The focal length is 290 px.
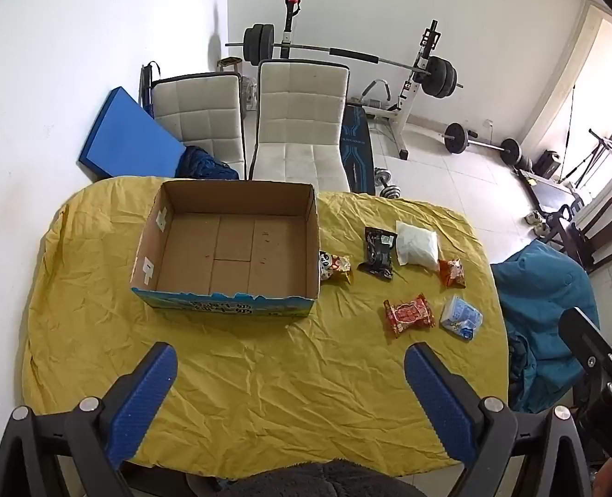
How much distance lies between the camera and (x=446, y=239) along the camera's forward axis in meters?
0.658

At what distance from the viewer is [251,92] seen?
6.291 ft

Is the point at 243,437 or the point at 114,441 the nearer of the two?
the point at 114,441

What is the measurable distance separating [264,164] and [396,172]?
110.2 centimetres

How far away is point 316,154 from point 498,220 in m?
1.523

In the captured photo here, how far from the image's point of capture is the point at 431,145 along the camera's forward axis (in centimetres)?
217.1

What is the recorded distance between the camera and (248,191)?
0.579 m

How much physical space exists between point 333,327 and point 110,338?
17.37 inches

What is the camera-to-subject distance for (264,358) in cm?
46.5

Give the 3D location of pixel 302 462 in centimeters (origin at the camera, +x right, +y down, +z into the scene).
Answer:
(0.0, 36.2, 37.2)

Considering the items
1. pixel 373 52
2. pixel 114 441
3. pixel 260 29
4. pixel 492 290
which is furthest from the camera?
pixel 373 52

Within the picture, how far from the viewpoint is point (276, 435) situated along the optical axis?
1.300 ft

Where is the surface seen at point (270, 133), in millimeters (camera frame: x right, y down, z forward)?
(-166, -553, 1251)

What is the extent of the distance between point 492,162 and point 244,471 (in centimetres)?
295.8

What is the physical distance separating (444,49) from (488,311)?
7.004ft

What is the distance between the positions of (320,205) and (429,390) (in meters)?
0.596

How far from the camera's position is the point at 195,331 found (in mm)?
475

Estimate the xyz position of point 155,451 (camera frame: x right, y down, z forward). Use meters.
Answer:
(-0.261, 0.354, 0.340)

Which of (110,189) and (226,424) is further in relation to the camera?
(110,189)

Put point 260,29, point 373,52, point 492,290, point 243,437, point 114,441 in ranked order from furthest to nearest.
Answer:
point 373,52, point 260,29, point 492,290, point 243,437, point 114,441

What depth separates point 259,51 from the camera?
1.506 metres

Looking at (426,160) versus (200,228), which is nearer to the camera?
(200,228)

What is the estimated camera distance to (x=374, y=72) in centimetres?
188.0
